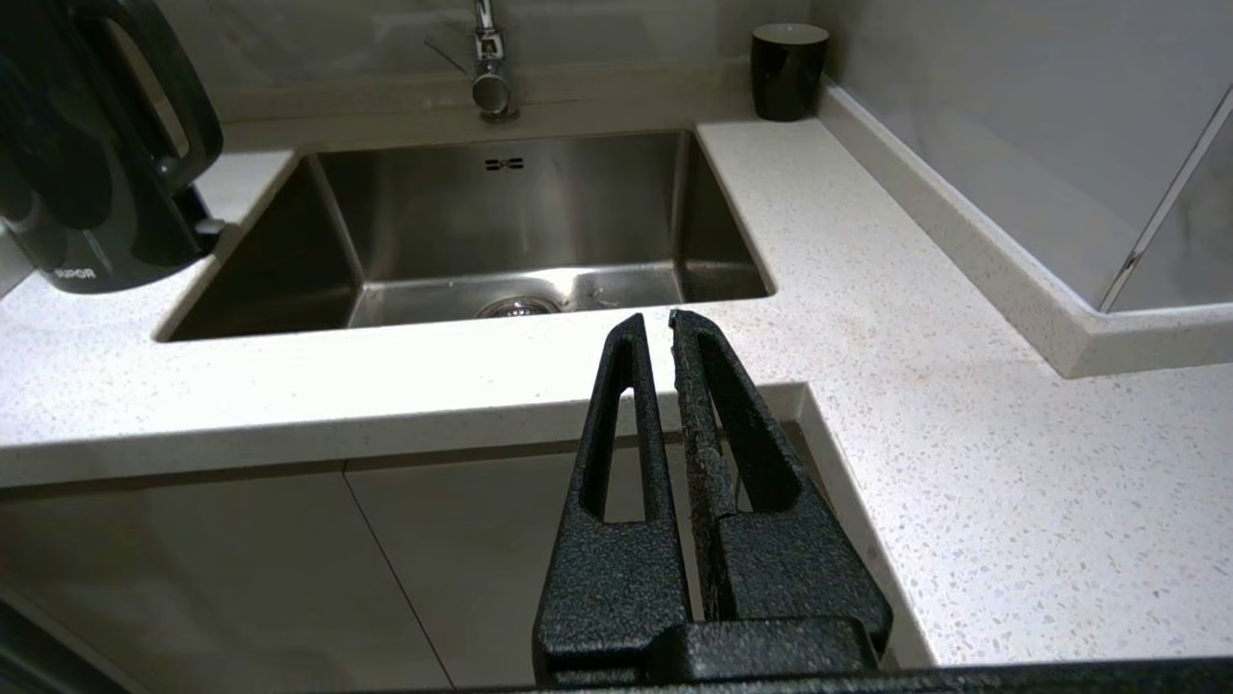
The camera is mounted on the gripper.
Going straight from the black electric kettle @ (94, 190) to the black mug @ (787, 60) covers 71.1 centimeters.
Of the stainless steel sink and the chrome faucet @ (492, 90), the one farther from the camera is the stainless steel sink.
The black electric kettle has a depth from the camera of 49.7 centimeters.
